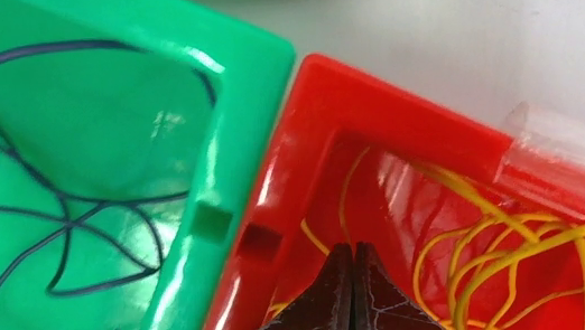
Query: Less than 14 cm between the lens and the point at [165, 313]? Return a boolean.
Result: True
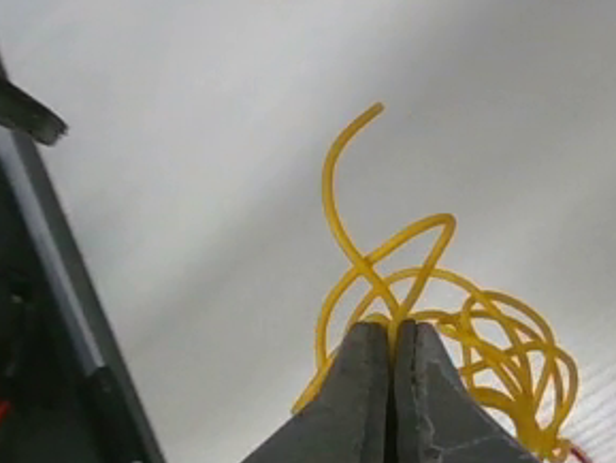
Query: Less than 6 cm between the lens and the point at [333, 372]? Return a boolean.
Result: False
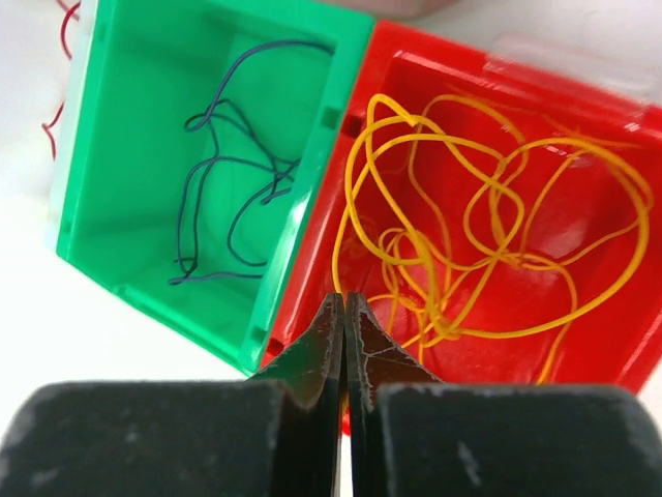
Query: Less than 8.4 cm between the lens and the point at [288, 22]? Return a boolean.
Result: False
